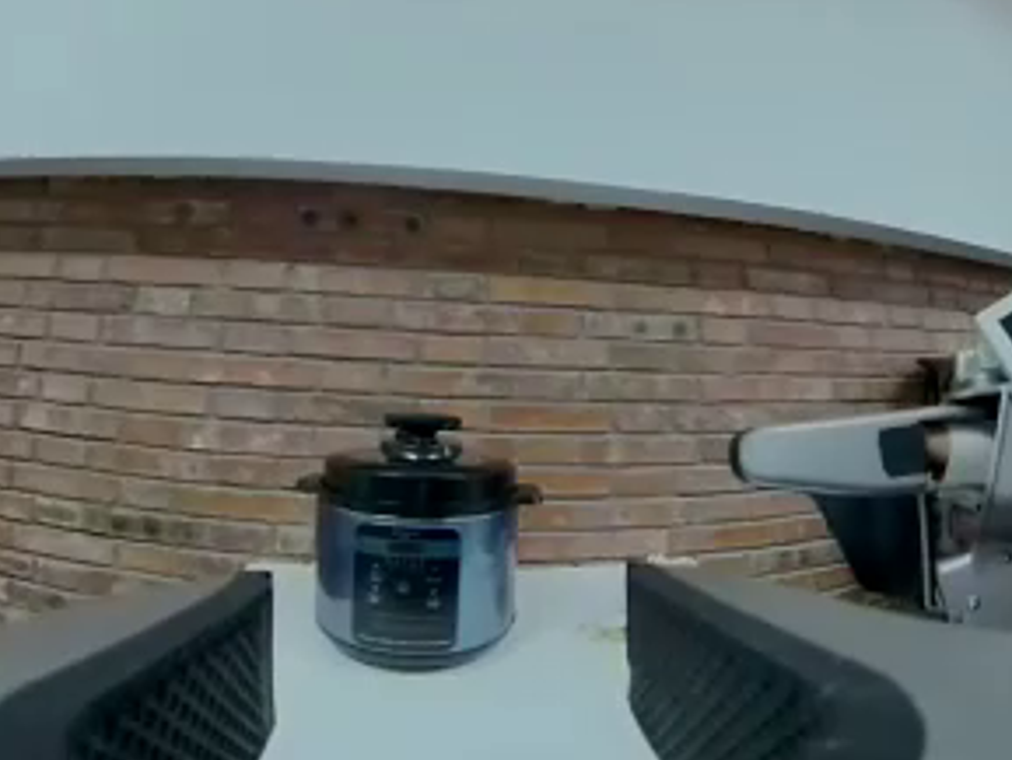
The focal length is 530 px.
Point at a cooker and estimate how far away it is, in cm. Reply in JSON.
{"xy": [418, 548], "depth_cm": 51.2}
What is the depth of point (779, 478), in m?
0.193
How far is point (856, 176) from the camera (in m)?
0.957
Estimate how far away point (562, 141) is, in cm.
87.7
